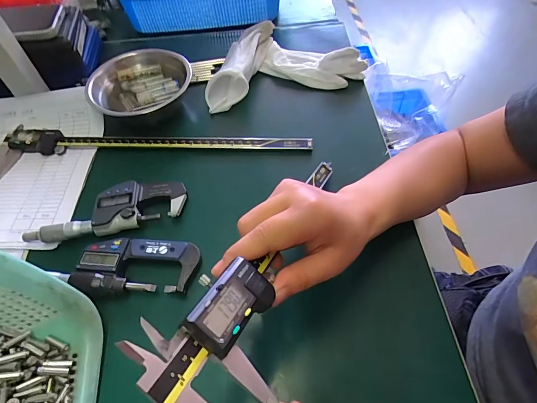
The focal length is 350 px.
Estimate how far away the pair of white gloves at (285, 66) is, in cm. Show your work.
Edges: (205, 95), (367, 63)
True size ≈ 24.0 cm
Size in the image = √((367 − 205)² + (95 − 63)²) = 165 px
Distance from the camera = focal length × true size ÷ size in the image = 350 × 24.0 ÷ 165 = 50.9 cm
